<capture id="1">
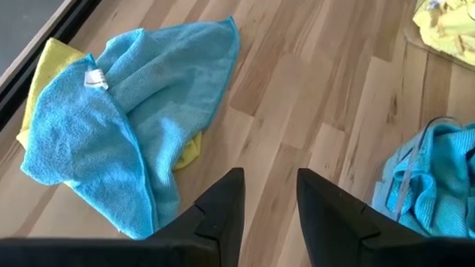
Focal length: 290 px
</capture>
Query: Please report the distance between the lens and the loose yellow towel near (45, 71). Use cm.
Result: 35.4
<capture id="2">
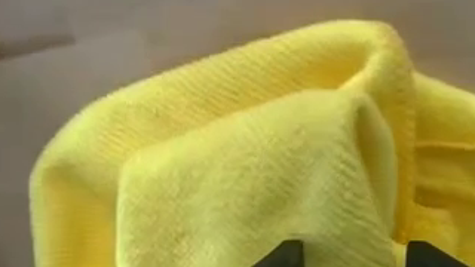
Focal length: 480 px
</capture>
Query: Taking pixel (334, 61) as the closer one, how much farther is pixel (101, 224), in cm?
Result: 3.5
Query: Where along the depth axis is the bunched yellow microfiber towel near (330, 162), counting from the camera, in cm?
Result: 9.9
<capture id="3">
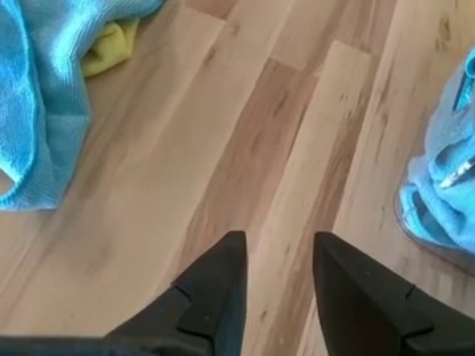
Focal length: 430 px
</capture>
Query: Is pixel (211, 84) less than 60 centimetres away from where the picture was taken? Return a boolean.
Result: True
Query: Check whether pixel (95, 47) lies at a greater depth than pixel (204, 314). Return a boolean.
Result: True
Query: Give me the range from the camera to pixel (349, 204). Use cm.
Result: 29.8
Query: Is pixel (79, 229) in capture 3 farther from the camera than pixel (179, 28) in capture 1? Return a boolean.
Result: False
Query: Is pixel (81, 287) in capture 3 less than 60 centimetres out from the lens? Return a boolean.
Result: True
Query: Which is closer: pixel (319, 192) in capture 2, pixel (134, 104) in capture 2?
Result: pixel (319, 192) in capture 2
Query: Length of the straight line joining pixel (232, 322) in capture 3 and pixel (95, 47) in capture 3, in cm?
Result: 26.4
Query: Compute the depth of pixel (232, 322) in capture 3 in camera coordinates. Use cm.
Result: 7.5
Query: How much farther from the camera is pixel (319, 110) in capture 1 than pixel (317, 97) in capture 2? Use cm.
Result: 29.7
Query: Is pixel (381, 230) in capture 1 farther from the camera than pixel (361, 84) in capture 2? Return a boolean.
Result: False
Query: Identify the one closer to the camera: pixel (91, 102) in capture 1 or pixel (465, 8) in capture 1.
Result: pixel (91, 102) in capture 1
